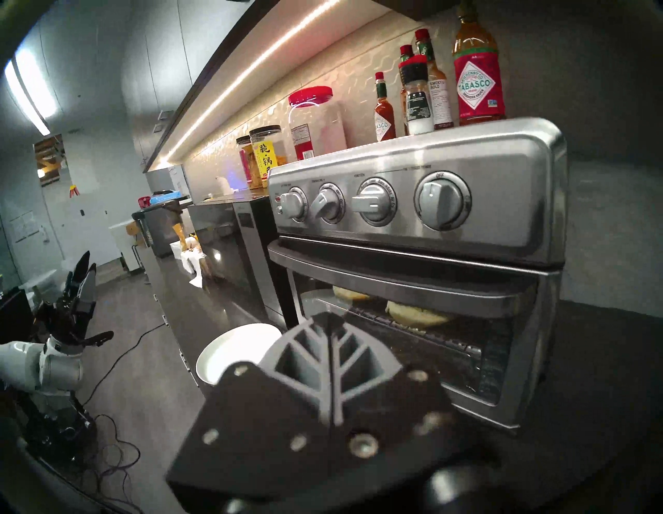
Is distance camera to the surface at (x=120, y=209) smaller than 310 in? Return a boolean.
true
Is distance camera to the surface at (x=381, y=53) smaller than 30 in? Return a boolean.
true
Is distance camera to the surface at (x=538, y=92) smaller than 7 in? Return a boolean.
false
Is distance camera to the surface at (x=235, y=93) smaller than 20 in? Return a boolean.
false
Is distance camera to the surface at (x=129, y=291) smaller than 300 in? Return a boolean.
true
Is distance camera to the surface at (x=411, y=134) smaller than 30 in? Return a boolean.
true
